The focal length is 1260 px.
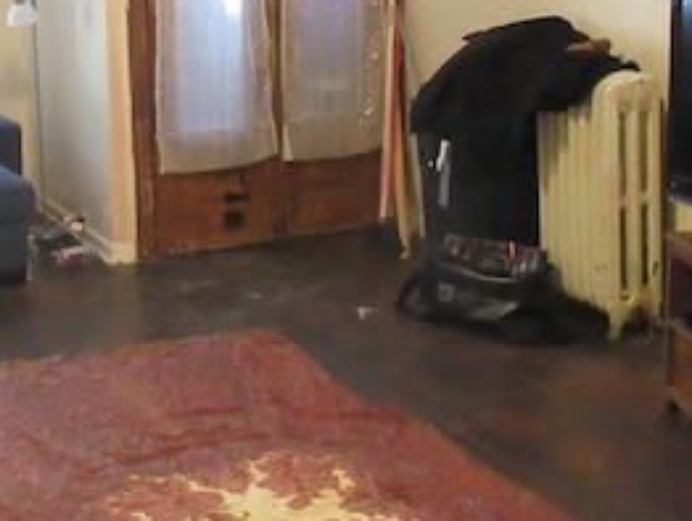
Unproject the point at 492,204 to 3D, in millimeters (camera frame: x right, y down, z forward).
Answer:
(517, -203, 4644)

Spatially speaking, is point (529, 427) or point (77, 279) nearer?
point (529, 427)

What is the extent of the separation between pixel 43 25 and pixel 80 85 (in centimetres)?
59

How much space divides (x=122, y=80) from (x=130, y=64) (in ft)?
0.25

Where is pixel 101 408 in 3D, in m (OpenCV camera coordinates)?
(-0.72, 0.43, 3.65)

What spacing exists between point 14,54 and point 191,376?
9.49 feet

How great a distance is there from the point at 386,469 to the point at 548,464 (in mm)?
420

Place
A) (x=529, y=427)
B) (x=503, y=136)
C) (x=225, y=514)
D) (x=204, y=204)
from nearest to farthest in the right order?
(x=225, y=514)
(x=529, y=427)
(x=503, y=136)
(x=204, y=204)

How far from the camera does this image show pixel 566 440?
3523 mm

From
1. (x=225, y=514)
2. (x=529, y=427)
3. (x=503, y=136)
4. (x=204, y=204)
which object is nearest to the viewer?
(x=225, y=514)

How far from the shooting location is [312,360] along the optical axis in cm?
410

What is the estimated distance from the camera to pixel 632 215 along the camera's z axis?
429cm

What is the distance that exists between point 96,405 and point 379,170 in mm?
2548

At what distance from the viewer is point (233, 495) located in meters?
3.11

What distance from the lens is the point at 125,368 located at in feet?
13.1

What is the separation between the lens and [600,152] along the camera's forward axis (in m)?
4.26

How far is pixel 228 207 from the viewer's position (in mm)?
5571

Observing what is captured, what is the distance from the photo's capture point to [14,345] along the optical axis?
424 cm

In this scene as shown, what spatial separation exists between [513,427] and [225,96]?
237 cm

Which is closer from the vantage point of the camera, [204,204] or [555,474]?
[555,474]

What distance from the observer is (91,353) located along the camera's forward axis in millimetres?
4157

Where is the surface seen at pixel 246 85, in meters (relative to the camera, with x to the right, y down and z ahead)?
(-0.43, -0.76, 5.45)

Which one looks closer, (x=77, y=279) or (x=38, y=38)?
(x=77, y=279)
